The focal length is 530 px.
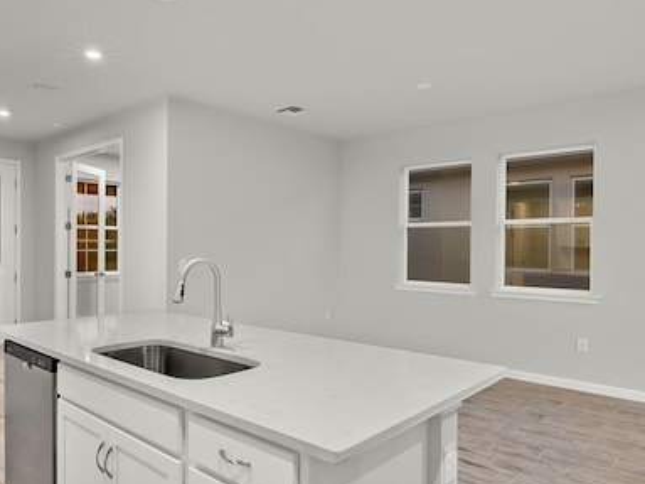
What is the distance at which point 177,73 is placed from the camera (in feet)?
12.8

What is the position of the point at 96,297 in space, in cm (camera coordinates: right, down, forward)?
(-274, 67, 607)

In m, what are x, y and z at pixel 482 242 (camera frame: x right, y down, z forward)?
(1.57, 0.01, 5.51)

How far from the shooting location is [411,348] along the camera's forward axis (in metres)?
6.00

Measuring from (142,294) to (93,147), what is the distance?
1.77 m

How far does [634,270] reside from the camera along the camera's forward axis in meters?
4.75

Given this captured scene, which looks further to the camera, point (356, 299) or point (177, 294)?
point (356, 299)

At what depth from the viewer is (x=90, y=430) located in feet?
5.95

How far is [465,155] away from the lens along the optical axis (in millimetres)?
5627

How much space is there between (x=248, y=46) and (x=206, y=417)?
2.71 metres

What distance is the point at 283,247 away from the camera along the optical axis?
224 inches

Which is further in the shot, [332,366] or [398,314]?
[398,314]

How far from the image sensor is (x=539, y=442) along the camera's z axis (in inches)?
141

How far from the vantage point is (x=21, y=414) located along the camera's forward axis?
87.4 inches

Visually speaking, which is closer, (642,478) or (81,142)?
(642,478)

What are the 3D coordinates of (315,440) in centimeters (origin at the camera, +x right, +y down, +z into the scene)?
(-2, 44, 115)

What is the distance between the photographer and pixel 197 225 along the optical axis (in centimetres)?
465

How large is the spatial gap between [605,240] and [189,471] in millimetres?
4481

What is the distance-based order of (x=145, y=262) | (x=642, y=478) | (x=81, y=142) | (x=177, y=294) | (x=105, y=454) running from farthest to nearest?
1. (x=81, y=142)
2. (x=145, y=262)
3. (x=642, y=478)
4. (x=177, y=294)
5. (x=105, y=454)

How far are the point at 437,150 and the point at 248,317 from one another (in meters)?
2.66

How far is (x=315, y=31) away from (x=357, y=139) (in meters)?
3.20

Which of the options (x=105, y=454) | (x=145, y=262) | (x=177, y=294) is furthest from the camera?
(x=145, y=262)

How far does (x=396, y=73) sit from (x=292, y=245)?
7.56ft
